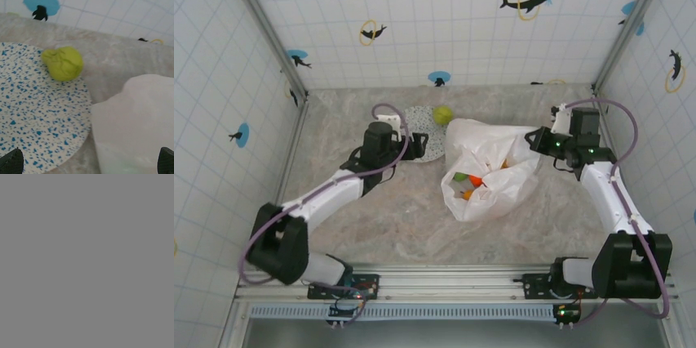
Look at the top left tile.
The green fruit at pixel (62, 62) is approximately 7 centimetres in width.
Judging by eye, the plate at pixel (9, 112) is 26 centimetres from the camera.
Relative to the camera, the green fruit at pixel (62, 62) sits at a depth of 29 centimetres.
